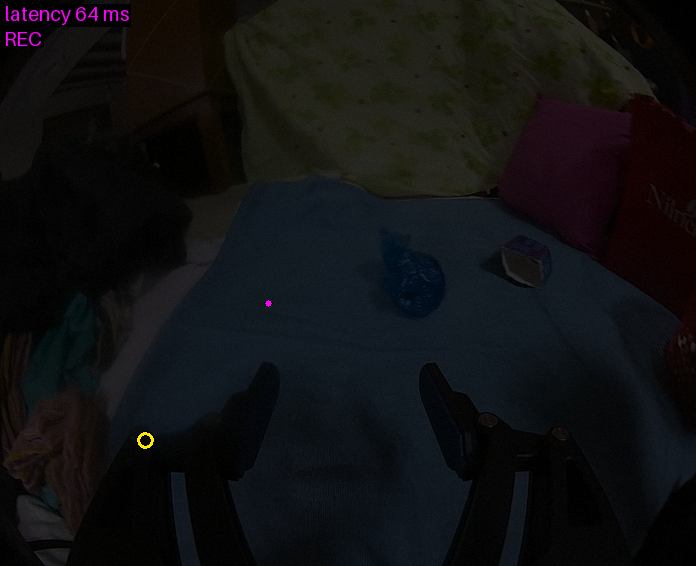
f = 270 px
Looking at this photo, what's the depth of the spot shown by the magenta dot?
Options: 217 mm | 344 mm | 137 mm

344 mm

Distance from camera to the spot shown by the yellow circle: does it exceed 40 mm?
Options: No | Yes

Yes

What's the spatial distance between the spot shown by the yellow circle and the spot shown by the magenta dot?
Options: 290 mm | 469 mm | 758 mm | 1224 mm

290 mm

